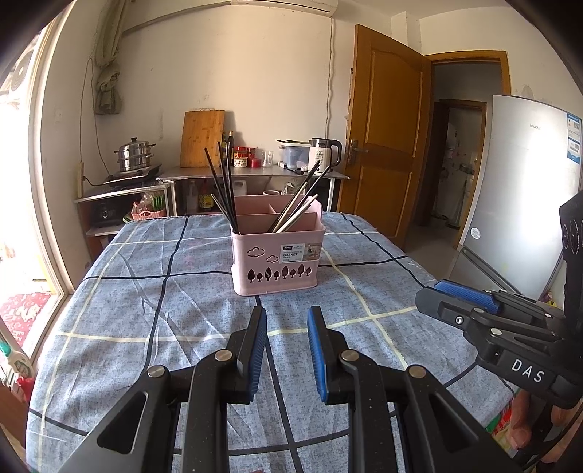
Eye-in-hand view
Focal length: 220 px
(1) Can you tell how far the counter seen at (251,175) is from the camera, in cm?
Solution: Its depth is about 123.8 cm.
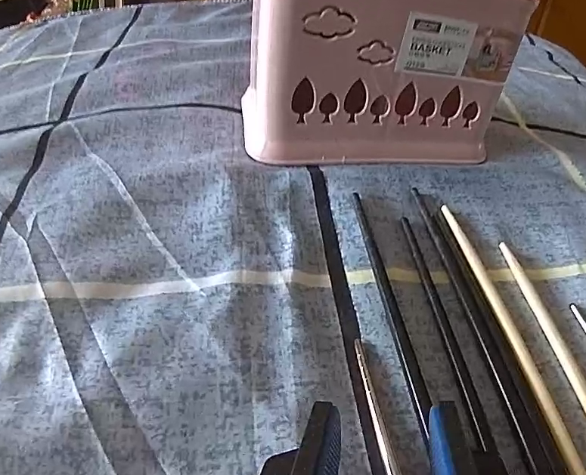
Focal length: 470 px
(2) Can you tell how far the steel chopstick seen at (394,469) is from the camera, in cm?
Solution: Its depth is about 12.6 cm.
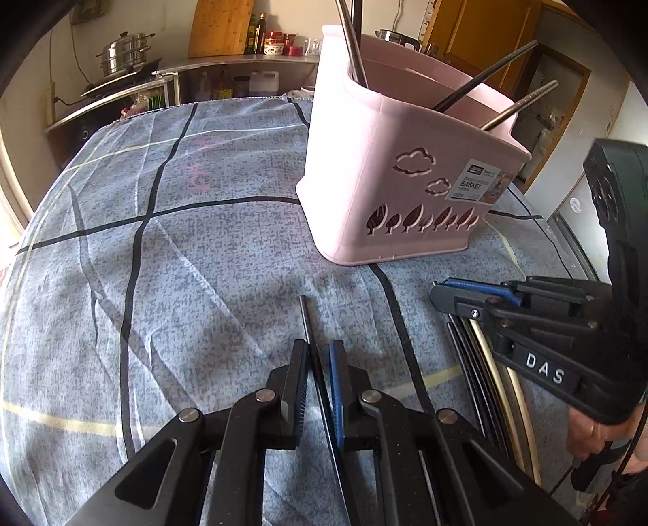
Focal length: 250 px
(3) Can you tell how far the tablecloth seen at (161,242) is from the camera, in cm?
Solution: Its depth is about 14.5 cm.
